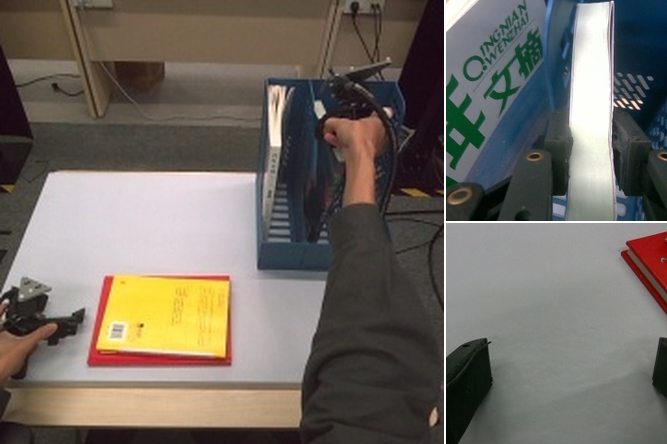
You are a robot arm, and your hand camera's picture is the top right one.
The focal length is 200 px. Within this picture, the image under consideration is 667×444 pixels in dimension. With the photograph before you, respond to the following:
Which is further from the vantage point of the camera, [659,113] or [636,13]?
[659,113]

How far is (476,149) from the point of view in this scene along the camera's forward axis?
144mm

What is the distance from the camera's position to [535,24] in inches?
5.79

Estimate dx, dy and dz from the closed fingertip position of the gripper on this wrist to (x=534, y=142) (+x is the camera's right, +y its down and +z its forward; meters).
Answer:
(-0.040, 0.026, 0.111)

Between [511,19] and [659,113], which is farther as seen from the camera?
[659,113]

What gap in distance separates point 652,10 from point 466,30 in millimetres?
125

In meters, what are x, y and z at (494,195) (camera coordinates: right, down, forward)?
(-0.020, 0.028, 0.066)

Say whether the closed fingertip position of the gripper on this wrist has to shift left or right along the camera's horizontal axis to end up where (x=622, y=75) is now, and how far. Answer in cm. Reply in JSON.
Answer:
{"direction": "right", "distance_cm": 5.7}

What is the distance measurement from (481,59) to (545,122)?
12.0 centimetres

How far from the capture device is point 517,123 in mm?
180

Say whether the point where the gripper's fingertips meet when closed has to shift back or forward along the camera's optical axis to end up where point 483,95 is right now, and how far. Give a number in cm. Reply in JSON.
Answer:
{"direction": "forward", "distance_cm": 2.2}

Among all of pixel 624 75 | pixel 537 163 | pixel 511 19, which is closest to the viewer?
pixel 537 163

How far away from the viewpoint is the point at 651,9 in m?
0.140

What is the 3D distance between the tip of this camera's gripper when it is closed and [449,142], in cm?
8.0

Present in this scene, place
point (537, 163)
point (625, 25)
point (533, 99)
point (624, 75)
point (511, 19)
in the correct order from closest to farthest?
point (537, 163) < point (511, 19) < point (625, 25) < point (533, 99) < point (624, 75)

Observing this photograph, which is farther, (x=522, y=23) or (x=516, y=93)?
(x=516, y=93)

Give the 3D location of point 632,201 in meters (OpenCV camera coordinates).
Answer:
(0.109, 0.130, 0.277)

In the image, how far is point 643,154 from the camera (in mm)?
74

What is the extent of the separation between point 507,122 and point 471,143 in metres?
0.036

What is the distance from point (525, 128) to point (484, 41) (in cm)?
9.7

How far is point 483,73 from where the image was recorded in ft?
0.416

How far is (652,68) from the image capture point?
0.637 ft

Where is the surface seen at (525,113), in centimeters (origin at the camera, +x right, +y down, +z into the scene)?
(-2.8, 0.3, 18.6)

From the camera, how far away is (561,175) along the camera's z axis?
0.078 m

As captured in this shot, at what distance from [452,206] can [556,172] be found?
36 millimetres

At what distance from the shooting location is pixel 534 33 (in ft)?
0.495

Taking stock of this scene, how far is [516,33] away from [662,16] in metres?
0.106
